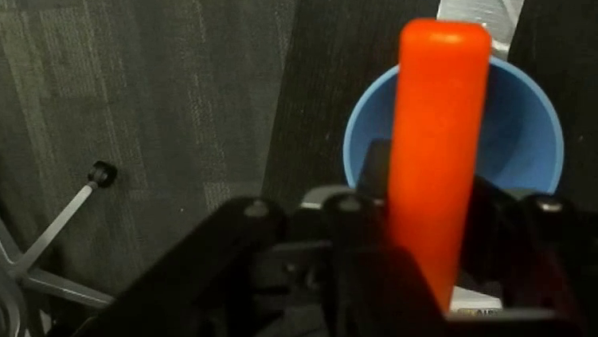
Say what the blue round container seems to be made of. Probably plastic
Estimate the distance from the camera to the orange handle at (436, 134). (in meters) The orange handle at (436, 134) sits about 0.128m away.
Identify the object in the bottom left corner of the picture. It looks like the base of a wheeled chair, with metal legs and a black caster.
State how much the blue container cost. Can't tell from the photo
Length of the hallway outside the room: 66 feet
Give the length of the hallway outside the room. The hallway outside the room is 66 feet long.
